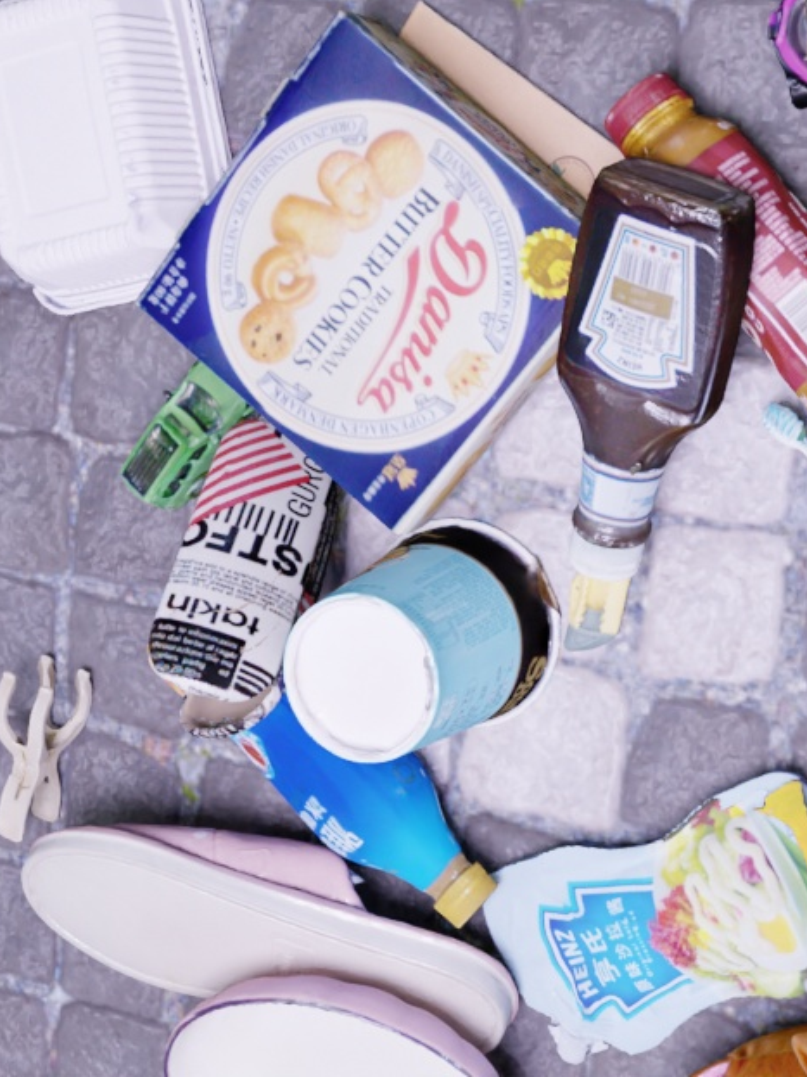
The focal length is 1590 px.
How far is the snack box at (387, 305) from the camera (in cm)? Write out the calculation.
Edges: (503, 127), (268, 425)
Physical size ~ 18.5 cm
Size in pixels = sqrt((503 - 268)**2 + (425 - 127)**2) = 380 px
Depth = focal length * physical size / size in pixels = 1590 * 18.5 / 380 = 77.4 cm
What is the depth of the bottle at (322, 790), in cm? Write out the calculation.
Edges: (184, 697), (494, 890)
Physical size ~ 18.9 cm
Size in pixels = sqrt((494 - 184)**2 + (890 - 697)**2) = 365 px
Depth = focal length * physical size / size in pixels = 1590 * 18.9 / 365 = 82.3 cm
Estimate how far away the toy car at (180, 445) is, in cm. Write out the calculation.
Edges: (226, 384), (142, 500)
Physical size ~ 7.6 cm
Size in pixels = sqrt((226 - 142)**2 + (500 - 384)**2) = 143 px
Depth = focal length * physical size / size in pixels = 1590 * 7.6 / 143 = 84.5 cm
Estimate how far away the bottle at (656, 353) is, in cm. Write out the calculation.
Edges: (680, 168), (608, 551)
Physical size ~ 17.7 cm
Size in pixels = sqrt((680 - 608)**2 + (551 - 168)**2) = 390 px
Depth = focal length * physical size / size in pixels = 1590 * 17.7 / 390 = 72.2 cm
